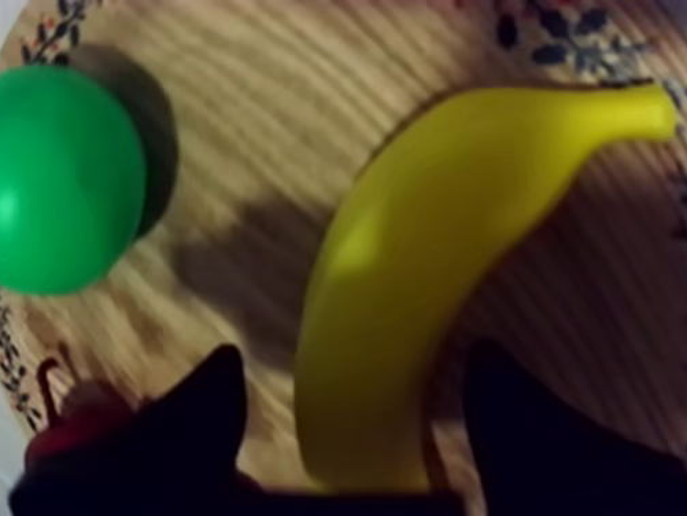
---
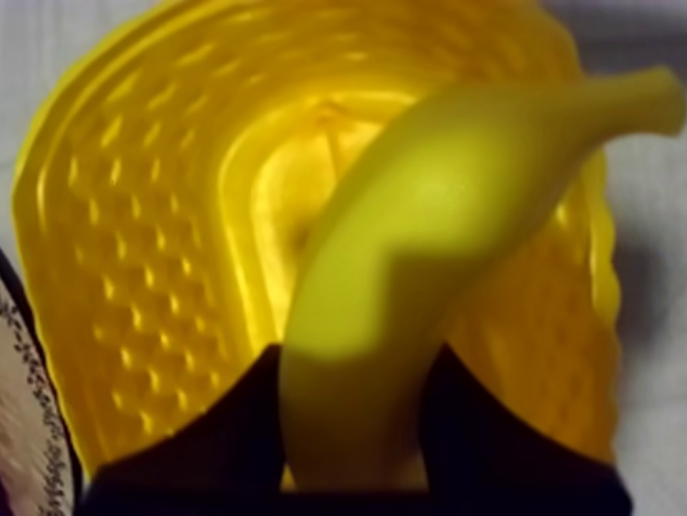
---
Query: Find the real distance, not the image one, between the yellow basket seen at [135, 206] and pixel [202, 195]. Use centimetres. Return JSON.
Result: {"answer_cm": 4.0}
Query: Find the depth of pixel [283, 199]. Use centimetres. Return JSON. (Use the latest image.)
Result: {"answer_cm": 24.1}
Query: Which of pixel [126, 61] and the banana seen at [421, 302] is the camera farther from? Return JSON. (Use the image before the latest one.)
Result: {"answer": "pixel [126, 61]"}
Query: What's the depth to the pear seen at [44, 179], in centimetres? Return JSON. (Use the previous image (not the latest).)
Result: {"answer_cm": 11.1}
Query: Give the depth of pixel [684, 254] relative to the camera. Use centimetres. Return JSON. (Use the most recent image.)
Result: {"answer_cm": 20.0}
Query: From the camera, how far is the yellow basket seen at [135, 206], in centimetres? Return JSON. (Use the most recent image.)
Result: {"answer_cm": 20.8}
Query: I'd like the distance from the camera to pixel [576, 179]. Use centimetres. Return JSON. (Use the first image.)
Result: {"answer_cm": 11.0}
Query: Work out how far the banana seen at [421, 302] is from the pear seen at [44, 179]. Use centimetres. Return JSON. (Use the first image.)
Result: {"answer_cm": 9.1}
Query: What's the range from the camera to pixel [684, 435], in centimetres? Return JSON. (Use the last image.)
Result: {"answer_cm": 21.0}
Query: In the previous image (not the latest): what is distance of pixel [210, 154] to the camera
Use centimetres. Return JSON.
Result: {"answer_cm": 14.7}
